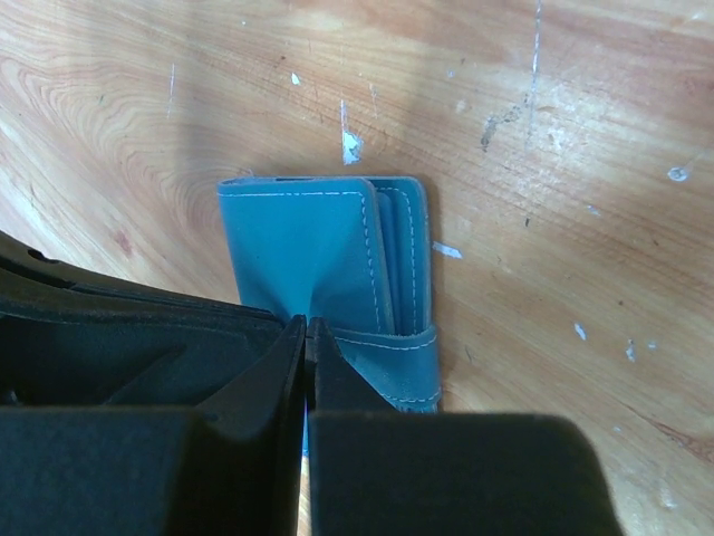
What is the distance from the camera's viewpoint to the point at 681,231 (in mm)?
98

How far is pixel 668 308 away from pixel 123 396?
0.473 ft

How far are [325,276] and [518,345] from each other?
0.186ft

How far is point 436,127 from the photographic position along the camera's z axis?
4.84 inches

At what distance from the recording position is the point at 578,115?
0.102 metres

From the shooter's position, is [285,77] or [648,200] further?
[285,77]

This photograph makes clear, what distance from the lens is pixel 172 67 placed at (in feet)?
0.603

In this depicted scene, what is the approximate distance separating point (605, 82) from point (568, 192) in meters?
0.023

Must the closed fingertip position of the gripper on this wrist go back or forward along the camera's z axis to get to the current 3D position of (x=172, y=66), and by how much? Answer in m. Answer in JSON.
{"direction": "forward", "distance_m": 0.035}

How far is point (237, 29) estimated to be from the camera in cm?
15.6

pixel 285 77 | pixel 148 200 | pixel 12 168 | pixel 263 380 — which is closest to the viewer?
pixel 263 380

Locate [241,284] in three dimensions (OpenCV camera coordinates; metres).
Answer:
(-0.042, 0.006, 0.170)

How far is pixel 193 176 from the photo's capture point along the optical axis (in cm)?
19.7

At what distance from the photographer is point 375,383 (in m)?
0.143

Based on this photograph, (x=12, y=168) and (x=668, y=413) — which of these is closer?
(x=668, y=413)

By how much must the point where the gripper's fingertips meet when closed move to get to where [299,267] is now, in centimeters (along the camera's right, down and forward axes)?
(-0.4, -1.9, 0.0)

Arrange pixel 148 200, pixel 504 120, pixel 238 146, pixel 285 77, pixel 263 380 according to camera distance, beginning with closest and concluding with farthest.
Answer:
1. pixel 263 380
2. pixel 504 120
3. pixel 285 77
4. pixel 238 146
5. pixel 148 200

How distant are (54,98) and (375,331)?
0.801 feet

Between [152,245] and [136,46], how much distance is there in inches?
3.65

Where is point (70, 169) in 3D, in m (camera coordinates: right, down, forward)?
(-0.170, -0.059, 0.273)

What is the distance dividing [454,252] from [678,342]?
53 millimetres

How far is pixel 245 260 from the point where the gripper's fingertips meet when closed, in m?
0.035

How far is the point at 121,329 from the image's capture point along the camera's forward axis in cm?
13.6

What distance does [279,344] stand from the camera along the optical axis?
4.48 inches

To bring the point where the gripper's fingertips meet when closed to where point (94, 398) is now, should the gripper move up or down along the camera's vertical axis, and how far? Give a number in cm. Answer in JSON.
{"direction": "down", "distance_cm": 2.0}

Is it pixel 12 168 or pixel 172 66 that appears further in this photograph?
pixel 12 168

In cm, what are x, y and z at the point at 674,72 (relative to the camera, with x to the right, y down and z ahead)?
(5.8, -3.6, 9.1)
